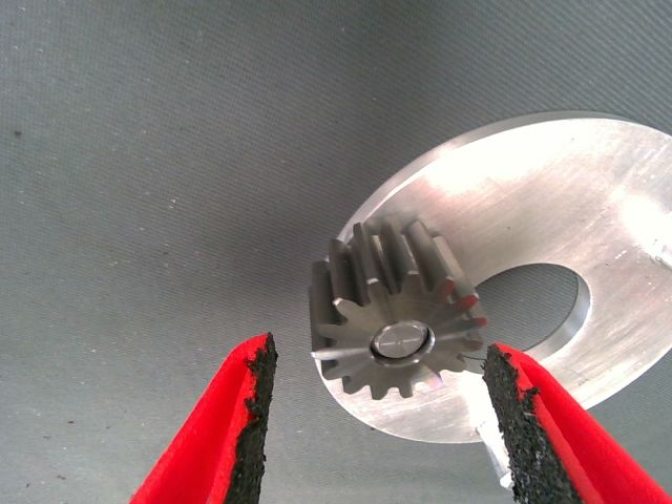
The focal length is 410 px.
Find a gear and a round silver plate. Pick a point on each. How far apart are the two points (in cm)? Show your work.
Gear: at (397, 315), depth ~ 8.8 cm
Round silver plate: at (568, 189), depth ~ 10.6 cm
Difference in the image plane ~ 5.6 cm
Depth difference = 10.6 - 8.8 = 1.8 cm
Distance = sqrt(difference in the image plane**2 + depth difference**2) = sqrt(5.6**2 + 1.8**2) = 5.9 cm
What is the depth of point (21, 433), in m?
0.145
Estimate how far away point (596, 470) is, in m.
0.061
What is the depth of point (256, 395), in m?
0.079
